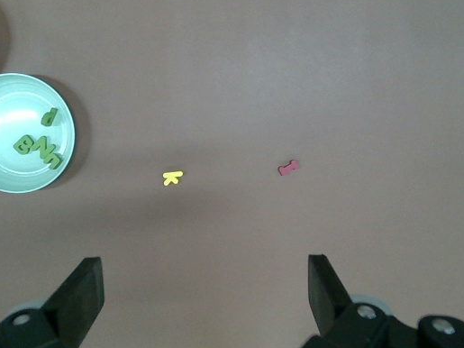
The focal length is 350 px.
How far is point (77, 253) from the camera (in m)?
0.614
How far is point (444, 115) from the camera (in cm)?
60.1
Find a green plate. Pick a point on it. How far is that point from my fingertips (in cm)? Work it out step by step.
Where the fingertips would meet: pixel (205, 261), depth ≈ 16.4 cm
Green plate: pixel (4, 109), depth ≈ 58.6 cm
Ahead = object depth − fingertip depth = 58.6 − 16.4 = 42.2 cm
Right of the fingertips ≈ -37.0 cm
Down from the fingertips ≈ -10.1 cm
Distance = √(ahead² + right² + down²) = √(42.2² + (-37.0)² + (-10.1)²) = 57.0 cm
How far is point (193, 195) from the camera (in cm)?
60.7
